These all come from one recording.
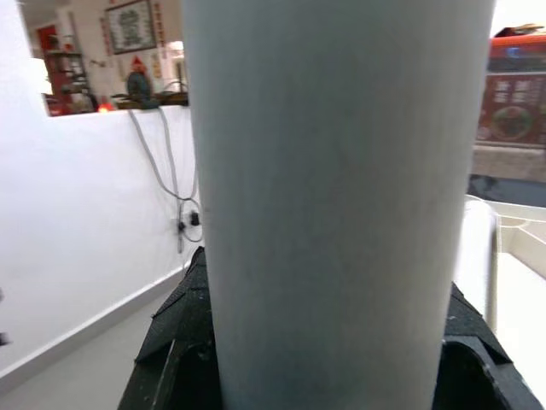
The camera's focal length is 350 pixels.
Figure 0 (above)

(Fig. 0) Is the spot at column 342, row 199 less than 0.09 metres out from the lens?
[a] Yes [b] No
[a] Yes
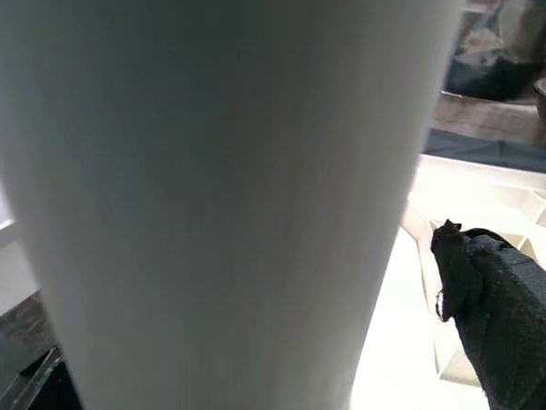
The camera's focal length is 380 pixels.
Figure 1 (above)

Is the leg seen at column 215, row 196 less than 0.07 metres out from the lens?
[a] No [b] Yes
[b] Yes
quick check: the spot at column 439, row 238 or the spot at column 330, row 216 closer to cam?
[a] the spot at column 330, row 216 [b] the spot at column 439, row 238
[a] the spot at column 330, row 216
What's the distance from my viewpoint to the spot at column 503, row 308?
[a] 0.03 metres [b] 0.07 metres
[b] 0.07 metres
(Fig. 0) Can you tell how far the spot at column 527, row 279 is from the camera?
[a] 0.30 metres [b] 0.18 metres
[a] 0.30 metres
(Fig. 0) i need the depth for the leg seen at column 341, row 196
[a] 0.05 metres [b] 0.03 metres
[a] 0.05 metres
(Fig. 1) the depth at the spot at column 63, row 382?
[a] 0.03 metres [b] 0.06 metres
[b] 0.06 metres
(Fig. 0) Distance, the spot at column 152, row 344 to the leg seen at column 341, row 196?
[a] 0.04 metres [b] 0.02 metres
[a] 0.04 metres
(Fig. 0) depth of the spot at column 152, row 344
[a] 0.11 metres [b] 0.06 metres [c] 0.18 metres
[b] 0.06 metres
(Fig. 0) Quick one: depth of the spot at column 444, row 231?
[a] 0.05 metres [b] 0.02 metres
[a] 0.05 metres
